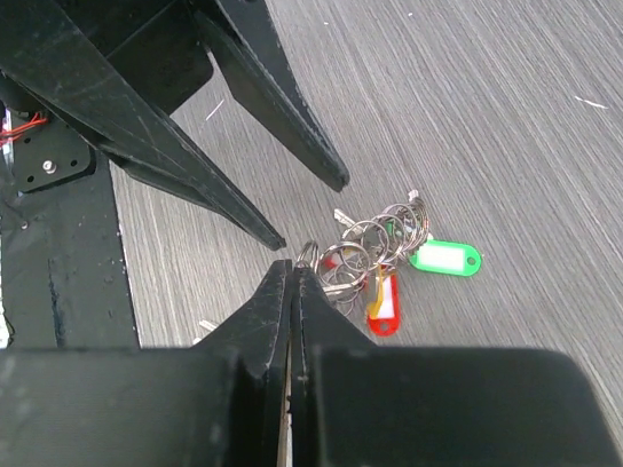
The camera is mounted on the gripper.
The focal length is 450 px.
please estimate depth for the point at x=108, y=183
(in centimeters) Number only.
36.5
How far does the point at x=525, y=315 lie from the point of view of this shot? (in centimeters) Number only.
29.3
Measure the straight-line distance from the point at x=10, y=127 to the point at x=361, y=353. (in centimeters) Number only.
46.1
